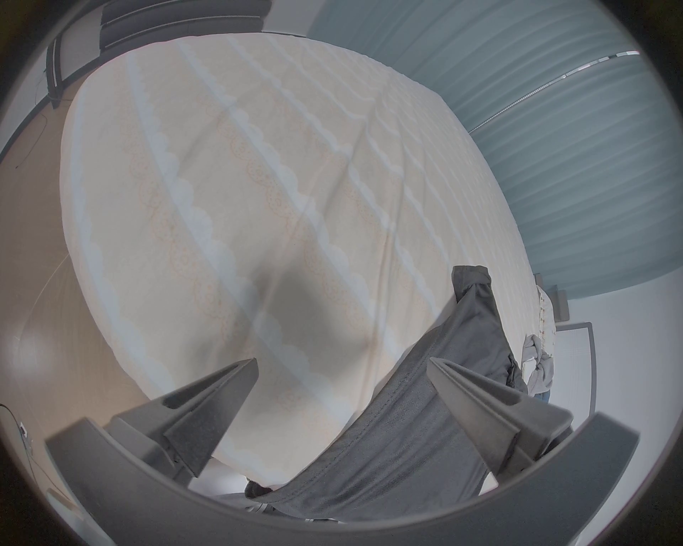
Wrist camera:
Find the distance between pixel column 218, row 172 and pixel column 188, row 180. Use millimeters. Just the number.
22
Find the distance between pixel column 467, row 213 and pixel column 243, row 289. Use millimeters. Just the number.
404
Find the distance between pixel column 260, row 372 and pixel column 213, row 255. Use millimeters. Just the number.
80
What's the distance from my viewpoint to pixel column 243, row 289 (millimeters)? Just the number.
108
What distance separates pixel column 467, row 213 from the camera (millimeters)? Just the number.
320
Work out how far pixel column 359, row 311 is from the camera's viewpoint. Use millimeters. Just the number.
148
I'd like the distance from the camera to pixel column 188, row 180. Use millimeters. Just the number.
97
